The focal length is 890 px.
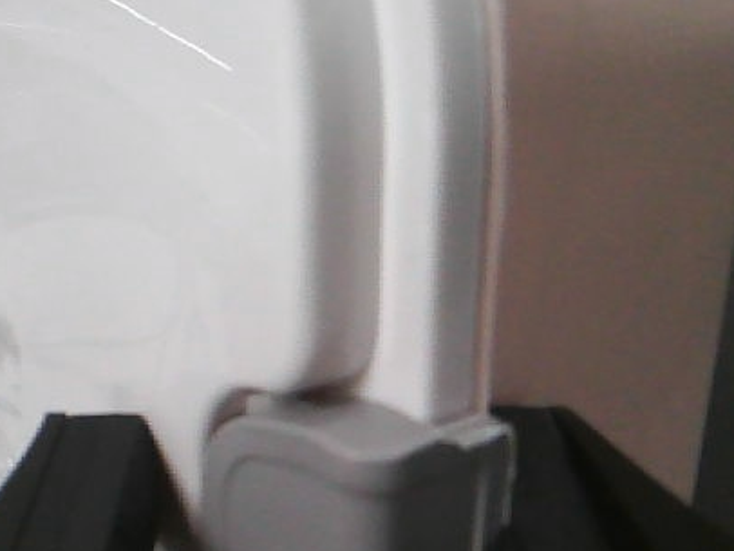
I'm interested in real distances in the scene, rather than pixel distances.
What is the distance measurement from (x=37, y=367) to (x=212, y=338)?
58mm

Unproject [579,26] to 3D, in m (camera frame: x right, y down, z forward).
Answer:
(0.023, -0.027, 0.098)

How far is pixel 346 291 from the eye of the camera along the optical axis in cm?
9.3

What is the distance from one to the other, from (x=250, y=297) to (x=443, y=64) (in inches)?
1.29

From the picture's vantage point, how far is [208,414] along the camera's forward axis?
0.105 metres

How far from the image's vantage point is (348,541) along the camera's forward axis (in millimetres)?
85

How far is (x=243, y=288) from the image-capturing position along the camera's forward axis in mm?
100

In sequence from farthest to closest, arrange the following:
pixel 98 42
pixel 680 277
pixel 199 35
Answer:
1. pixel 680 277
2. pixel 98 42
3. pixel 199 35

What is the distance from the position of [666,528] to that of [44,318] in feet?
0.317

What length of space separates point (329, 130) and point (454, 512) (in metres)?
0.039

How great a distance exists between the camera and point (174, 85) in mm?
102

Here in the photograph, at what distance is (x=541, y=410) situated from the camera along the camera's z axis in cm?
10.0

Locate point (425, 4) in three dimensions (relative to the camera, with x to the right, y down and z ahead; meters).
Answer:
(0.006, -0.026, 0.084)

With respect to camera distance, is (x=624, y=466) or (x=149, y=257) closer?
(x=624, y=466)

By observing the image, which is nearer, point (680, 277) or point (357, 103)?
point (357, 103)

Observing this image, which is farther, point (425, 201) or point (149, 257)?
point (149, 257)

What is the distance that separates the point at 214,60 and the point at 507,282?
3.9 centimetres

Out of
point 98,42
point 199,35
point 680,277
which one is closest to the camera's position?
point 199,35

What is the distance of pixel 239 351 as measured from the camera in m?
0.101

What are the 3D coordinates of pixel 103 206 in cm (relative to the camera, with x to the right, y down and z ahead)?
(-3.2, -0.8, 10.8)

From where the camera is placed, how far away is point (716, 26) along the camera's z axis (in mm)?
123

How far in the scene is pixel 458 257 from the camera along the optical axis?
0.302ft
